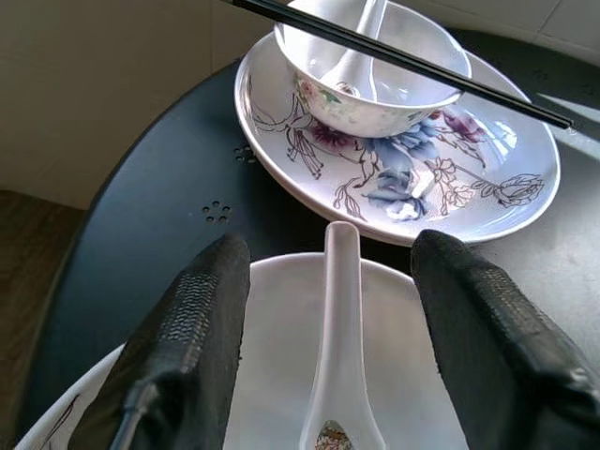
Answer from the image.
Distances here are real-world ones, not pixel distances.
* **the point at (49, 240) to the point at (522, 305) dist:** 106.0 cm.
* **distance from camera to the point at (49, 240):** 90.8 cm.
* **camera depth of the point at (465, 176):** 24.8 cm.
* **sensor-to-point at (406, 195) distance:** 23.4 cm.
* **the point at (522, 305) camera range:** 6.4 cm.
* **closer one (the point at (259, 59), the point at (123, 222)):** The point at (123, 222).
